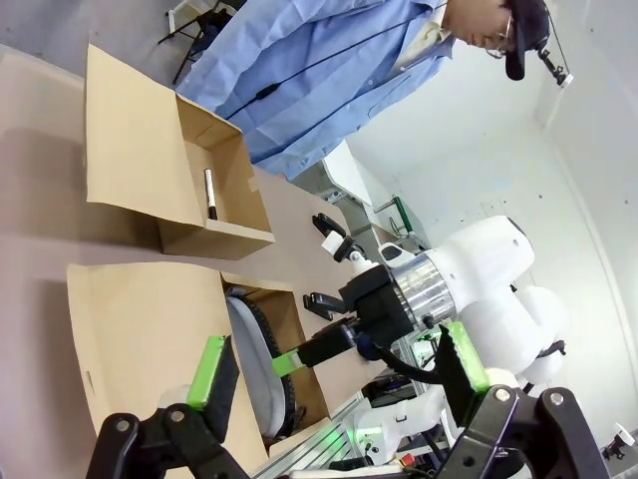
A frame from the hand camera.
Estimate how far the point at x=159, y=239 lies from the point at x=74, y=123 in the physical scene. -> 21.5 cm.
Estimate how far the point at x=518, y=91 lies from the point at x=98, y=314 in the physical scene. -> 377.0 cm.
Estimate how far the point at x=554, y=107 lies from the point at x=494, y=69 in the physical scene. -> 88.7 cm.
how far away is the point at x=345, y=43 from the camera in this shot -> 63.7 cm.
The point at x=554, y=107 or the point at x=98, y=314: which one is farther away from the camera? -> The point at x=554, y=107.
The point at x=74, y=123 — depth? -> 40.5 cm.
